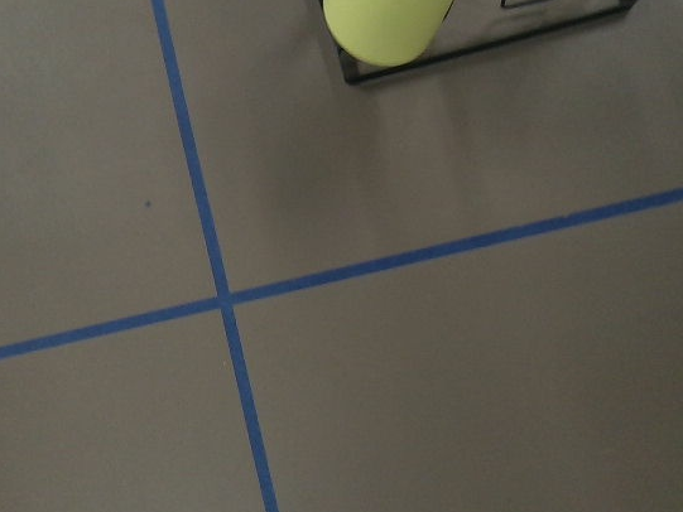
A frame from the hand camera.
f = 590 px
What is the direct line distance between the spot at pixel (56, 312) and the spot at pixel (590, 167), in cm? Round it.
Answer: ~43 centimetres.
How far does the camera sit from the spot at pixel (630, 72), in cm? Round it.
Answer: ~44 centimetres.
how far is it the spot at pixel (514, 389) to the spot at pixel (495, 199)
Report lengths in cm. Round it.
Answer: ~14 centimetres.
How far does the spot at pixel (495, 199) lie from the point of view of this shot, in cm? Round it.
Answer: ~45 centimetres.
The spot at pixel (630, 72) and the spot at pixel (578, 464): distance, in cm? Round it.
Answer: ~30 centimetres.
